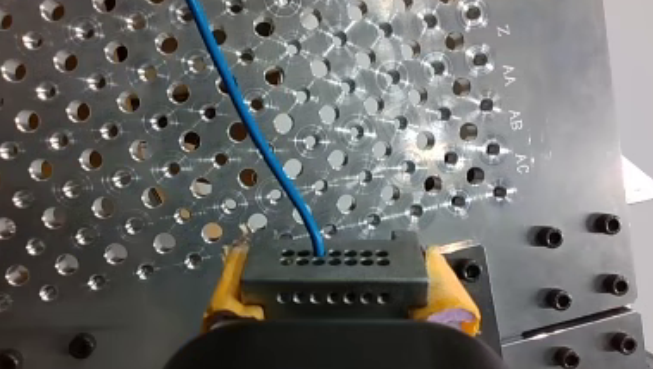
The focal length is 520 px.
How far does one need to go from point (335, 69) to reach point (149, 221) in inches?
4.00

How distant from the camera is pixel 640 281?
278mm

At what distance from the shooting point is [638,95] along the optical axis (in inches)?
10.52

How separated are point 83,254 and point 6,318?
41mm

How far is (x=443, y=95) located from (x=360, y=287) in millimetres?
143

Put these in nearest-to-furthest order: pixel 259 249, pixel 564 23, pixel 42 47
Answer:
pixel 259 249 → pixel 42 47 → pixel 564 23

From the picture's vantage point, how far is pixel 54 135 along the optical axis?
0.690ft

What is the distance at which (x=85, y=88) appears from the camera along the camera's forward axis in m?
0.210

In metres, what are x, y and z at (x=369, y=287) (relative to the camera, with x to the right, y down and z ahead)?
(0.009, 0.022, 0.109)

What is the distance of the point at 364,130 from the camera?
0.227m

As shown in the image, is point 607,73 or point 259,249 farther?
point 607,73

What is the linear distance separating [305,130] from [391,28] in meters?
0.057

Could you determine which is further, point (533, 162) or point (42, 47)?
point (533, 162)

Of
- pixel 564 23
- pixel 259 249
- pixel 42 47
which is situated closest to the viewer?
pixel 259 249

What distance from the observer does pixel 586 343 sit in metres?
0.250

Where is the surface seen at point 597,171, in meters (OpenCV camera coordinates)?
(0.126, -0.006, 0.243)

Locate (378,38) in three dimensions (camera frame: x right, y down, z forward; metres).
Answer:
(0.022, -0.062, 0.224)

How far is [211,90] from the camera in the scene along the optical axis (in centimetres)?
21.6

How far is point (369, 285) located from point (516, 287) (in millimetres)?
159

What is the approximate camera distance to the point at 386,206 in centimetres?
23.1

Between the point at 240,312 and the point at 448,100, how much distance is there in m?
0.156

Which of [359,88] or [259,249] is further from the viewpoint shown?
[359,88]

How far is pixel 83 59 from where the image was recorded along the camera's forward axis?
209mm
